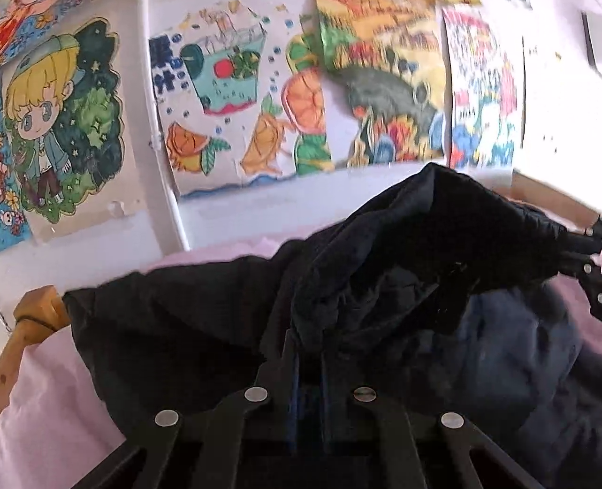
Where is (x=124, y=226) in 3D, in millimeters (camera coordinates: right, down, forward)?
(-293, -33, 418)

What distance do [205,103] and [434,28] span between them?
1.528 feet

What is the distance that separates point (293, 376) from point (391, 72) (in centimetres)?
52.5

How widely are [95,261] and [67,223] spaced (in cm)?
8.7

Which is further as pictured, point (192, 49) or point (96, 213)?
point (96, 213)

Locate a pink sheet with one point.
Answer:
(51, 397)

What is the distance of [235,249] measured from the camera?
40.5 cm

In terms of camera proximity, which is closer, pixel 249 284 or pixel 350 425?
pixel 350 425

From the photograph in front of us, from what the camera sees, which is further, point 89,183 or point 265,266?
point 89,183

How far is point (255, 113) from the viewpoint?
0.408 metres

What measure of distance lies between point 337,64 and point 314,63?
39mm

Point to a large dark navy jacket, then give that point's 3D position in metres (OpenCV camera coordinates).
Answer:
(399, 285), at (0.052, 0.021, 0.147)

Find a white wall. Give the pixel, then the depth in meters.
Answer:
(230, 224), 0.474 meters

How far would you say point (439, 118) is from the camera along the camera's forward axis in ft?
1.655

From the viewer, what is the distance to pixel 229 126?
402 millimetres

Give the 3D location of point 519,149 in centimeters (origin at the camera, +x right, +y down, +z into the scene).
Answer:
(60.0, -27.3, 60.4)

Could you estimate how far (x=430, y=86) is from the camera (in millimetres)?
467

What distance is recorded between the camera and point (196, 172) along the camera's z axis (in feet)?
1.357

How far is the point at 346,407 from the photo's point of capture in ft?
0.225

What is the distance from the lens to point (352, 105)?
1.479ft
